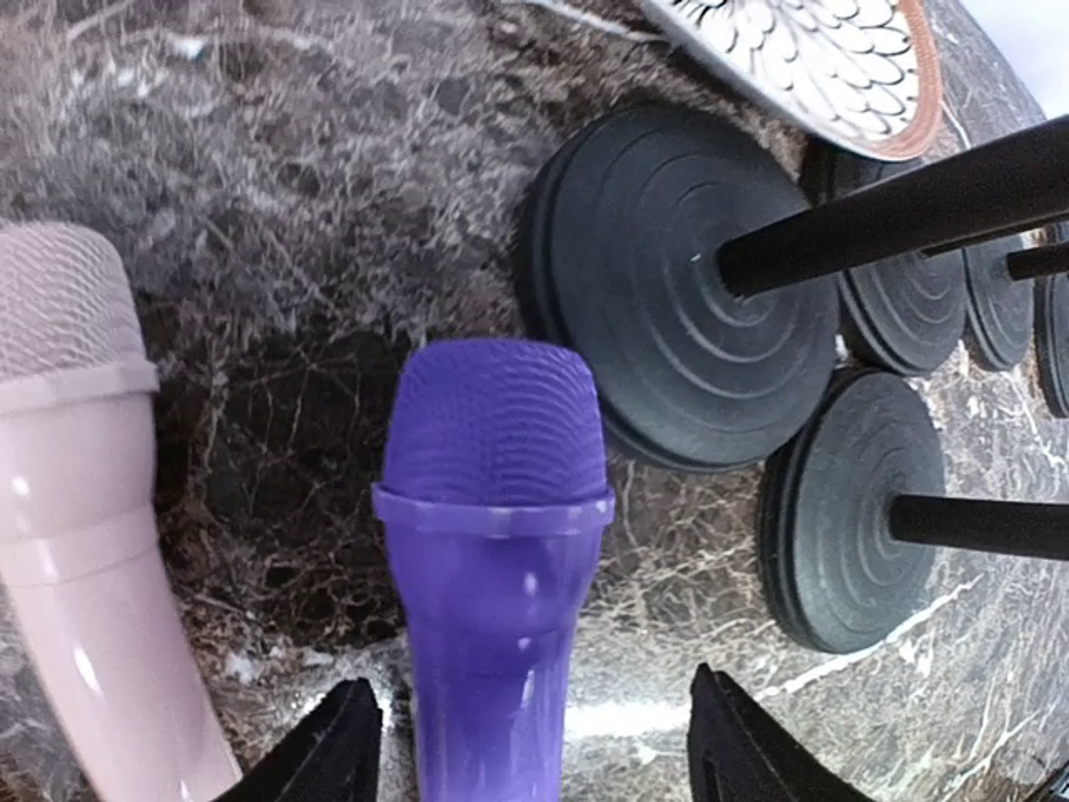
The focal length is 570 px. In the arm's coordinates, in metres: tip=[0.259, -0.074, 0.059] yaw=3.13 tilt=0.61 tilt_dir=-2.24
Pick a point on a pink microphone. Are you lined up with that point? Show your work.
Pink microphone: pixel (84, 575)
Where the gripper would land if lowered vertically: (513, 686)
Error right in the image ≈ -0.080 m
Error up in the image ≈ 0.024 m
Image right, in the arm's axes = (cos(yaw), sin(yaw)) = (cos(3.13), sin(3.13)) = (-1.000, 0.012)
Image up, in the arm's axes = (-sin(yaw), cos(yaw)) = (-0.012, -1.000)
Move = error right × image right + error up × image up = -0.080 × (-1.000, 0.012) + 0.024 × (-0.012, -1.000) = (0.080, -0.025) m
Goal = tip + move = (0.259, -0.074) + (0.080, -0.025) = (0.339, -0.099) m
Distance to move = √(0.080² + (-0.025)²) = 0.084 m
Lined up (within 0.02 m)? 0.084 ≥ 0.02, so no
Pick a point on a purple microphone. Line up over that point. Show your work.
Purple microphone: pixel (491, 497)
Where the gripper would land if lowered vertically: (513, 686)
Error right in the image ≈ -0.005 m
Error up in the image ≈ 0.038 m
Image right, in the arm's axes = (cos(yaw), sin(yaw)) = (cos(3.13), sin(3.13)) = (-1.000, 0.012)
Image up, in the arm's axes = (-sin(yaw), cos(yaw)) = (-0.012, -1.000)
Move = error right × image right + error up × image up = -0.005 × (-1.000, 0.012) + 0.038 × (-0.012, -1.000) = (0.005, -0.038) m
Goal = tip + move = (0.259, -0.074) + (0.005, -0.038) = (0.264, -0.112) m
Distance to move = √(0.005² + (-0.038)²) = 0.038 m
Lined up to begin with (within 0.02 m)? 0.038 ≥ 0.02, so no
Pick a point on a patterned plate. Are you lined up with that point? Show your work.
Patterned plate: pixel (847, 67)
Where the gripper would land if lowered vertically: (513, 686)
Error right in the image ≈ 0.170 m
Error up in the image ≈ 0.204 m
Image right, in the arm's axes = (cos(yaw), sin(yaw)) = (cos(3.13), sin(3.13)) = (-1.000, 0.012)
Image up, in the arm's axes = (-sin(yaw), cos(yaw)) = (-0.012, -1.000)
Move = error right × image right + error up × image up = 0.170 × (-1.000, 0.012) + 0.204 × (-0.012, -1.000) = (-0.172, -0.202) m
Goal = tip + move = (0.259, -0.074) + (-0.172, -0.202) = (0.087, -0.276) m
Distance to move = √((-0.172)² + (-0.202)²) = 0.265 m
Lined up (within 0.02 m)? 0.265 ≥ 0.02, so no
